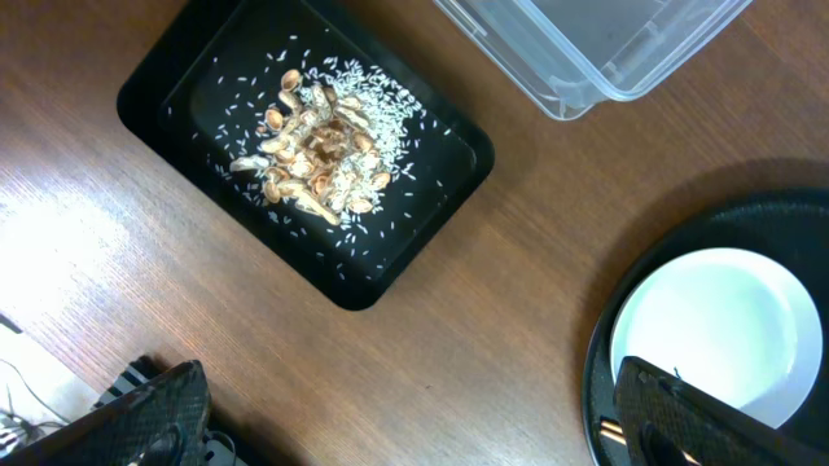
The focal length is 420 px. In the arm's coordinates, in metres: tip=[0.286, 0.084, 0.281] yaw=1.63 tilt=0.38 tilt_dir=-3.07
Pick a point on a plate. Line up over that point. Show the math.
Plate: at (718, 321)
Going straight down, the gripper lands at: (415, 248)
Gap right in the picture ≈ 0.281 m
Gap up in the picture ≈ -0.065 m
Picture right, in the arm's axes = (cos(yaw), sin(yaw)) = (cos(1.63), sin(1.63)) = (-0.059, 0.998)
Picture up, in the arm's axes = (-sin(yaw), cos(yaw)) = (-0.998, -0.059)
Move = gap right × picture right + gap up × picture up = 0.281 × (-0.059, 0.998) + (-0.065) × (-0.998, -0.059) = (0.048, 0.284) m
Goal = tip + move = (0.286, 0.084) + (0.048, 0.284) = (0.334, 0.368) m
Length of the move = √(0.048² + 0.284²) = 0.288 m
Already lined up (within 0.02 m)? 0.288 ≥ 0.02, so no
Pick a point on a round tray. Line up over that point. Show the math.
Round tray: at (772, 224)
Going straight down, the gripper lands at: (415, 248)
Gap right in the picture ≈ 0.323 m
Gap up in the picture ≈ 0.026 m
Picture right, in the arm's axes = (cos(yaw), sin(yaw)) = (cos(1.63), sin(1.63)) = (-0.059, 0.998)
Picture up, in the arm's axes = (-sin(yaw), cos(yaw)) = (-0.998, -0.059)
Move = gap right × picture right + gap up × picture up = 0.323 × (-0.059, 0.998) + 0.026 × (-0.998, -0.059) = (-0.045, 0.321) m
Goal = tip + move = (0.286, 0.084) + (-0.045, 0.321) = (0.241, 0.405) m
Length of the move = √((-0.045)² + 0.321²) = 0.324 m
Already lined up (within 0.02 m)? 0.324 ≥ 0.02, so no
